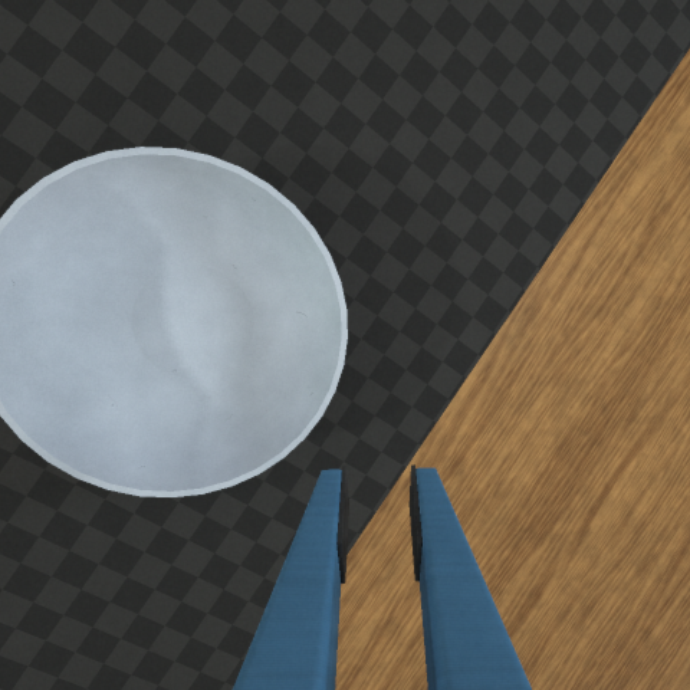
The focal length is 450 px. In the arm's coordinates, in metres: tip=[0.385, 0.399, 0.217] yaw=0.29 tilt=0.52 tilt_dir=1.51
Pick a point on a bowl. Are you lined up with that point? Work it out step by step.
Bowl: at (157, 322)
Going straight down, the gripper lands at: (331, 383)
Error right in the picture ≈ -0.092 m
Error up in the picture ≈ 0.039 m
Picture right, in the arm's axes = (cos(yaw), sin(yaw)) = (cos(0.29), sin(0.29)) = (0.958, 0.286)
Picture up, in the arm's axes = (-sin(yaw), cos(yaw)) = (-0.286, 0.958)
Move = error right × picture right + error up × picture up = -0.092 × (0.958, 0.286) + 0.039 × (-0.286, 0.958) = (-0.099, 0.011) m
Goal = tip + move = (0.385, 0.399) + (-0.099, 0.011) = (0.286, 0.410) m
Length of the move = √((-0.099)² + 0.011²) = 0.100 m
Lined up (within 0.02 m)? 0.100 ≥ 0.02, so no
